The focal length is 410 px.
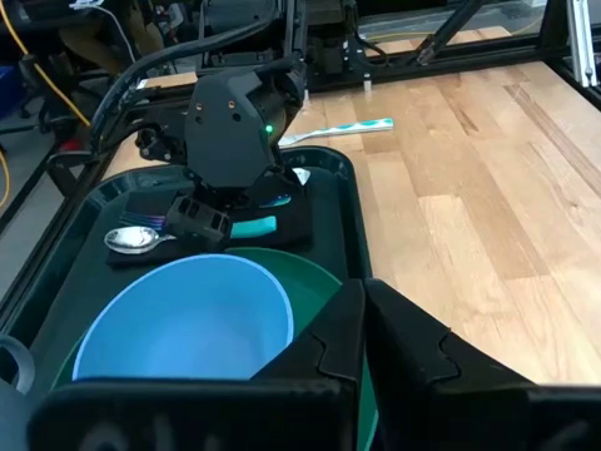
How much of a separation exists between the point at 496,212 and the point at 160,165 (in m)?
0.436

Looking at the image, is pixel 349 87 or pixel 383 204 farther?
pixel 349 87

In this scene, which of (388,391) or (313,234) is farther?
(313,234)

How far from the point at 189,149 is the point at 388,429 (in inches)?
10.94

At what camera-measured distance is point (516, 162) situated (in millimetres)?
501

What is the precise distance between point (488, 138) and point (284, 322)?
409 millimetres

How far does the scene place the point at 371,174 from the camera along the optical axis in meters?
0.524

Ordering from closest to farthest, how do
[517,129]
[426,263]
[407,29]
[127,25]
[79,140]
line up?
[426,263], [517,129], [407,29], [127,25], [79,140]

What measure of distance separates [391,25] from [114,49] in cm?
182.2

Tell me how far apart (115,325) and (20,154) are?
266.5 cm

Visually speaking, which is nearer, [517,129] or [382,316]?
[382,316]

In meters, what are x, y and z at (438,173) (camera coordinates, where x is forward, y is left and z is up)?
(0.506, -0.175, 0.066)

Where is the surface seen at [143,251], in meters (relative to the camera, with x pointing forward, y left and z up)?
(0.474, 0.182, -0.030)

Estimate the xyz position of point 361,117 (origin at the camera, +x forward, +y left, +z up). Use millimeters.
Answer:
(631, -95, 169)

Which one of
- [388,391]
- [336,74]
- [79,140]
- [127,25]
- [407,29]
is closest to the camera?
[388,391]

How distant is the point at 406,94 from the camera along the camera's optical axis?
26.02 inches

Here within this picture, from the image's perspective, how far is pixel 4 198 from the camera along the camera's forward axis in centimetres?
211.4

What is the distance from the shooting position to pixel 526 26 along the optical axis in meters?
0.760

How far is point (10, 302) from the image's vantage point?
16.42 inches

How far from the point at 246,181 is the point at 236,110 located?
53mm

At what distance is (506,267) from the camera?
1.276ft

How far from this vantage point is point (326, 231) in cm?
45.7

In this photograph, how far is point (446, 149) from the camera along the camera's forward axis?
21.31 inches
